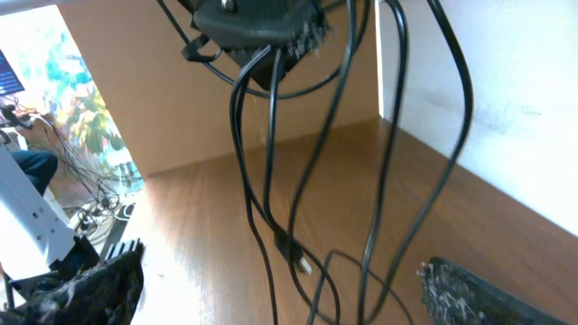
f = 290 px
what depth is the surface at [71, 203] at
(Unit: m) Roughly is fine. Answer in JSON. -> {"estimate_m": 2.38}
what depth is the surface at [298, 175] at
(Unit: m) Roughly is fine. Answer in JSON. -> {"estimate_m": 0.77}
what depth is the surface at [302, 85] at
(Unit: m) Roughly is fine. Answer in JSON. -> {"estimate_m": 0.91}
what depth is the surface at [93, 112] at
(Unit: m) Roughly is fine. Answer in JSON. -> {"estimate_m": 2.25}
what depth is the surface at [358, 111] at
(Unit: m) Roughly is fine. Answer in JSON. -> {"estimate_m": 1.00}
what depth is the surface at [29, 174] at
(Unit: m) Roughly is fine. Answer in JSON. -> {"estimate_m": 1.49}
